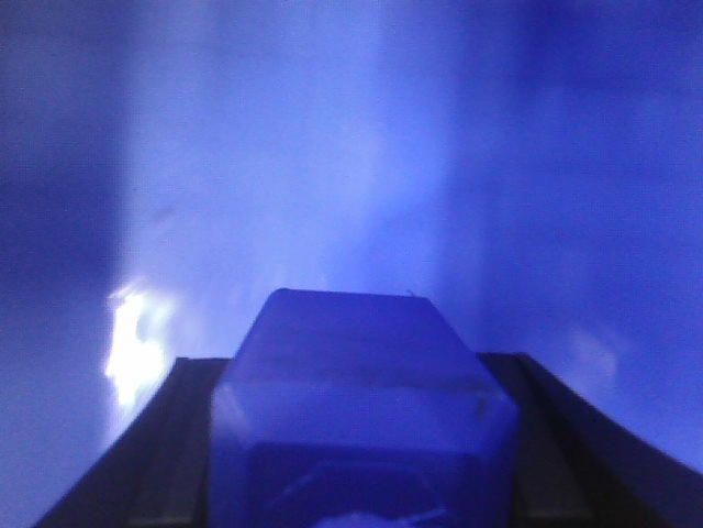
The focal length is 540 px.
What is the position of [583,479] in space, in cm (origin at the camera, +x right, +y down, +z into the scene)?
(3.2, 3.2, 7.6)

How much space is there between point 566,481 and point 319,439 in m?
0.036

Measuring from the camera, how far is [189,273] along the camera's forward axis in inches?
8.28

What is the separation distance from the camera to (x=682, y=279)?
218 mm

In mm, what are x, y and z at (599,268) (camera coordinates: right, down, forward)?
(98, 9, 217)

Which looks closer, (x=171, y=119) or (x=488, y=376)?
(x=488, y=376)

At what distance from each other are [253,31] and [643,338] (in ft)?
0.641

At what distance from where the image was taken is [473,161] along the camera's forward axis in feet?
0.712

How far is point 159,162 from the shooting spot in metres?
0.211

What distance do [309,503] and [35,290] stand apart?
17.9 cm

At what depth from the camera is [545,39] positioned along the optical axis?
22.0cm

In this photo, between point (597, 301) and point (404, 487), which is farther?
point (597, 301)

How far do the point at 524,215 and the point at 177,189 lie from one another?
136 mm

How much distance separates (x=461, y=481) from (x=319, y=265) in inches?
5.75

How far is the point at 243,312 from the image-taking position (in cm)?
21.0

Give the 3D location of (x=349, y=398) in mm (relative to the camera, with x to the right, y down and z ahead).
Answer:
(0, 21, 74)

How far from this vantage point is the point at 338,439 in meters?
0.070

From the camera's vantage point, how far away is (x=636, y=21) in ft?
0.727

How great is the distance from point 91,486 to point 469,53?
200mm

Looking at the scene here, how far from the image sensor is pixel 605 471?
7.2 centimetres
